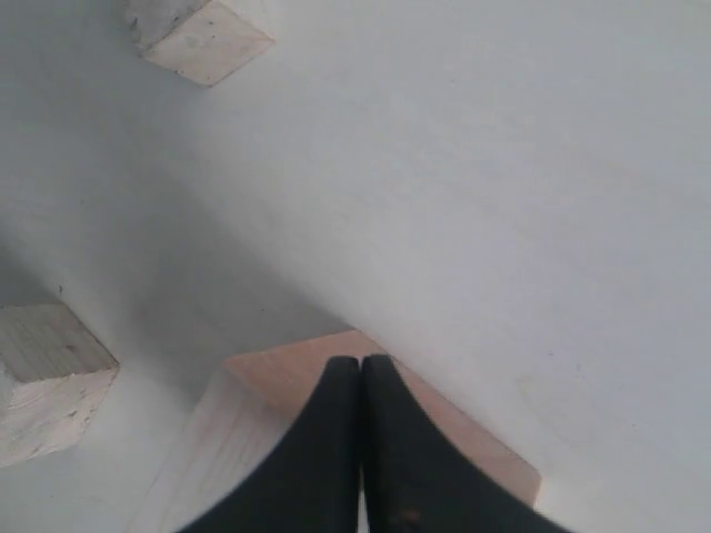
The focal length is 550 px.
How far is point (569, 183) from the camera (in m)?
0.179
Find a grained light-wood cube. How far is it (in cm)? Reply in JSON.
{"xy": [58, 372], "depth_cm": 23.3}
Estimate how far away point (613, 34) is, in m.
0.176
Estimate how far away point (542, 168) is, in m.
0.183
